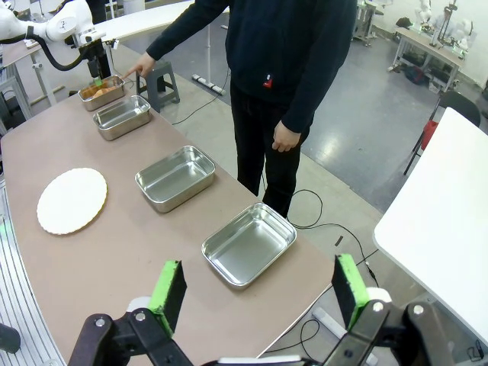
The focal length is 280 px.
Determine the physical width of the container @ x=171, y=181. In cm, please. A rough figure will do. 19cm.
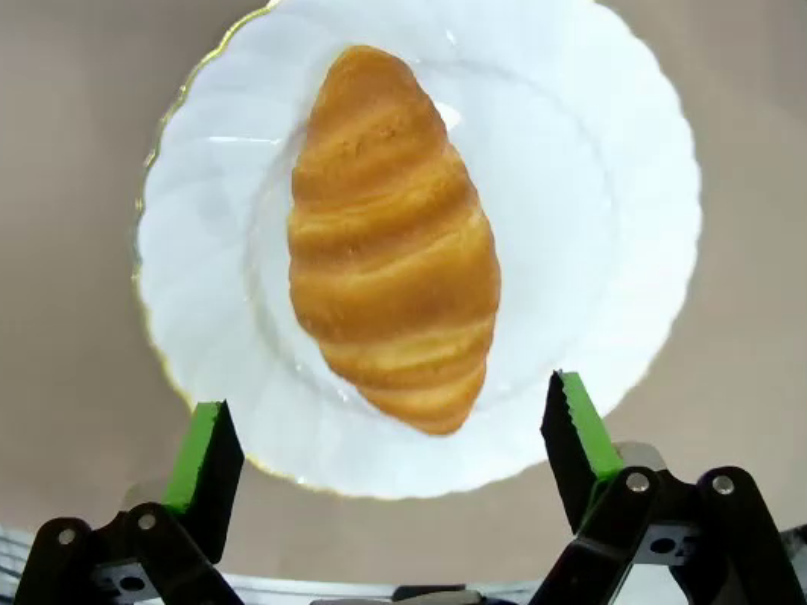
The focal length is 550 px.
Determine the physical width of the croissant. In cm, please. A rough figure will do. 6cm.
